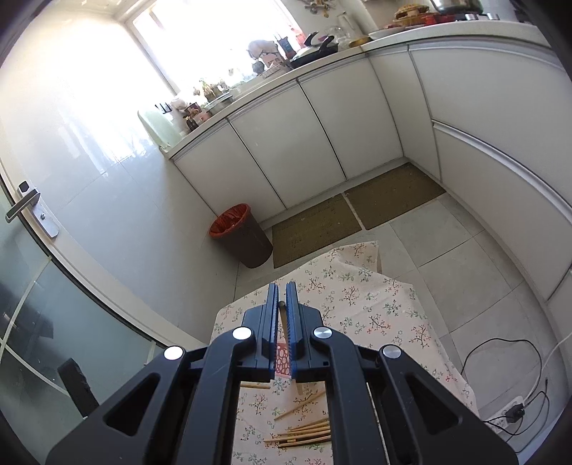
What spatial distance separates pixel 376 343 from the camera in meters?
0.41

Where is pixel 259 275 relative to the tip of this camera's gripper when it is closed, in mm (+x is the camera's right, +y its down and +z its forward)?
(-129, 178, 1055)

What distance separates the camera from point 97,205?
0.56 meters

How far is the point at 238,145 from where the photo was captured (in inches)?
42.40

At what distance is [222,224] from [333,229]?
2.043 ft

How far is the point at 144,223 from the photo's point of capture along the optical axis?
77.3 centimetres

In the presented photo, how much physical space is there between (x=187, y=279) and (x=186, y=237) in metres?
0.22

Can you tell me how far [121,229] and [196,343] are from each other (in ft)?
1.59

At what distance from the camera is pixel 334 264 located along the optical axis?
2.010 feet

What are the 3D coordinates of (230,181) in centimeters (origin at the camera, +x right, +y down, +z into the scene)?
(-29.5, -31.3, 120.8)

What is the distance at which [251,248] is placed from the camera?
1167 millimetres

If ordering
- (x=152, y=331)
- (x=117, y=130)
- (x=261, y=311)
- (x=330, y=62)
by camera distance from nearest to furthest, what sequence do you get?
(x=261, y=311), (x=152, y=331), (x=117, y=130), (x=330, y=62)

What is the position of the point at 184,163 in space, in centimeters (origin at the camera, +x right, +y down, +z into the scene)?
(-55.6, -41.2, 111.4)

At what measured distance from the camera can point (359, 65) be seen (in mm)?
810

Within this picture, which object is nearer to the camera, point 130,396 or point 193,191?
point 130,396

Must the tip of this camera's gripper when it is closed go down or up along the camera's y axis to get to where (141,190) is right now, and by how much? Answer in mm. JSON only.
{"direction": "up", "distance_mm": 239}

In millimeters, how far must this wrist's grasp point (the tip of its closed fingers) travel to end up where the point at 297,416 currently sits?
426

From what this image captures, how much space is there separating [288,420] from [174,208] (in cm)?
99.5

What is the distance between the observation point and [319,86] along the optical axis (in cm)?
89.3

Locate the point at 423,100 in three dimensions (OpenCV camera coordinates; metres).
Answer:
(0.558, -0.540, 0.616)

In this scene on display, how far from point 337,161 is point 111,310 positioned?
3.991ft

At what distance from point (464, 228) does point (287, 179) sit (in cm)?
95.3

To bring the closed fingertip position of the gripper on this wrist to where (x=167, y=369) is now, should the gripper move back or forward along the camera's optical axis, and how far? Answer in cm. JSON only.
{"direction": "back", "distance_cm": 7.4}

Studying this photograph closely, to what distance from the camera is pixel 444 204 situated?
843 mm

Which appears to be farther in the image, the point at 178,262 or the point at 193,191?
the point at 193,191

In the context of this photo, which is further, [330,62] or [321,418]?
[330,62]

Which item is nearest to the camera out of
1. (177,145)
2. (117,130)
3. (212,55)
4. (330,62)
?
(117,130)
